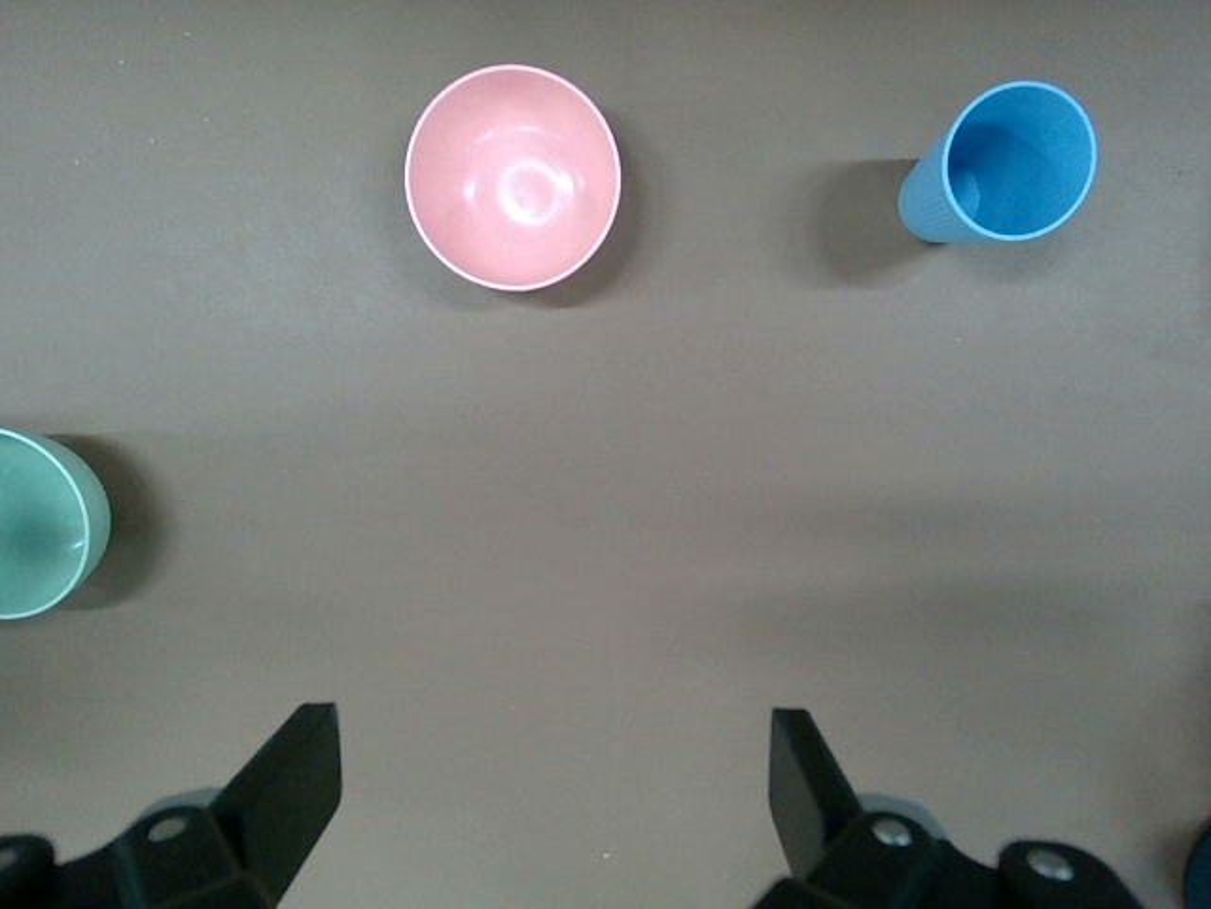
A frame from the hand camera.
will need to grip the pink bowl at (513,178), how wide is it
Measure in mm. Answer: 136 mm
